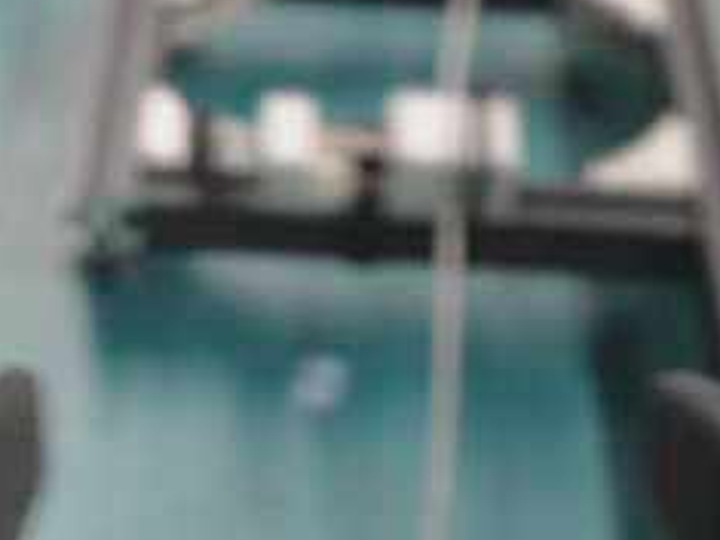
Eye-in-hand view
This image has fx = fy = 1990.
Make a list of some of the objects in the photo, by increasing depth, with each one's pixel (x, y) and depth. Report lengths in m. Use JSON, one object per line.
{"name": "small white object", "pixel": [289, 130], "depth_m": 0.505}
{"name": "small white object", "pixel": [166, 127], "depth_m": 0.525}
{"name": "small white object", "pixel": [663, 161], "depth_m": 0.531}

